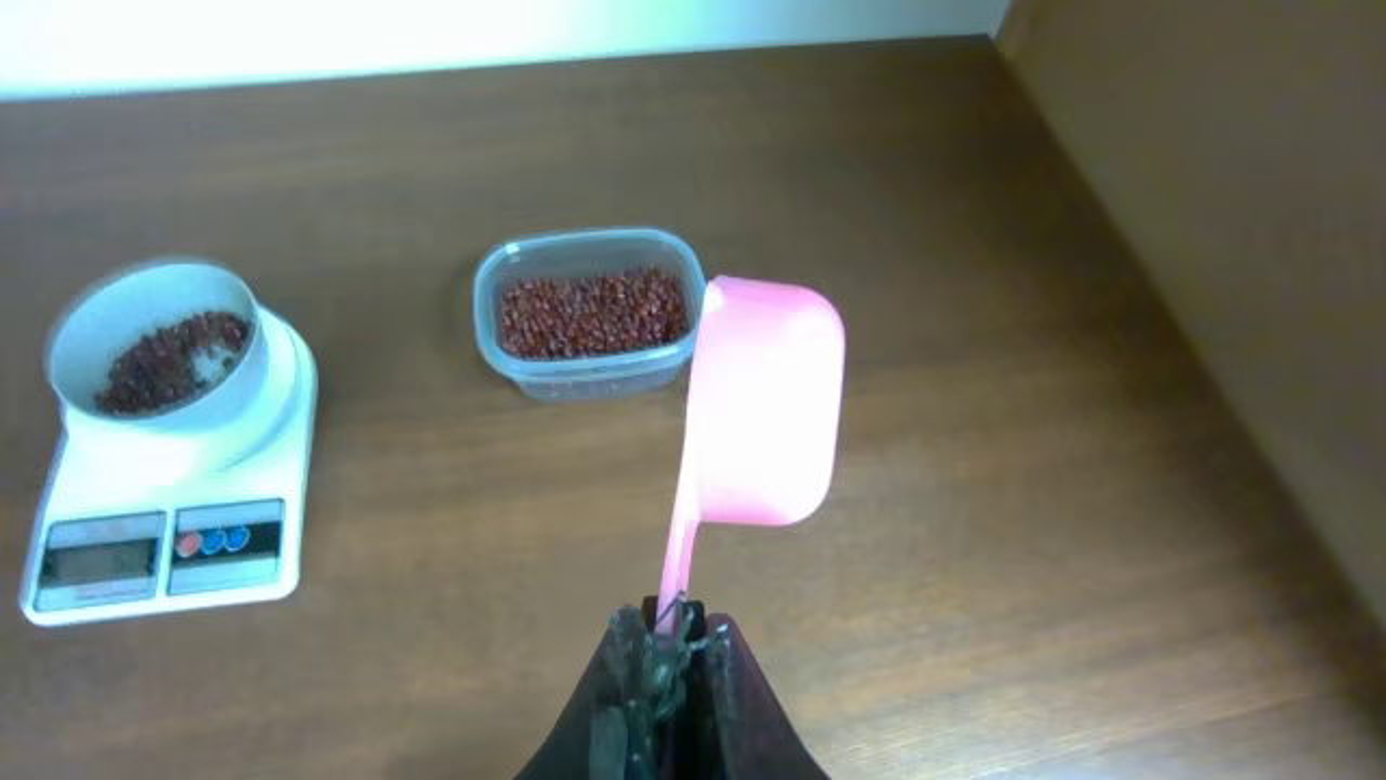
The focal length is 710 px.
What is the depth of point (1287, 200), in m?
0.519
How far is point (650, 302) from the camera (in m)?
0.529
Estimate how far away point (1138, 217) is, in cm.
65.1
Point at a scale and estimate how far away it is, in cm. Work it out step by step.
Position in the image: (170, 508)
Opposite edges: (156, 612), (191, 265)
Apparent span = sqrt((191 - 156)^2 + (612 - 265)^2) = 349 px
Real span ≈ 22.4 cm
Depth = focal length * real span / apparent span = 710 * 22.4 / 349 = 45.6 cm
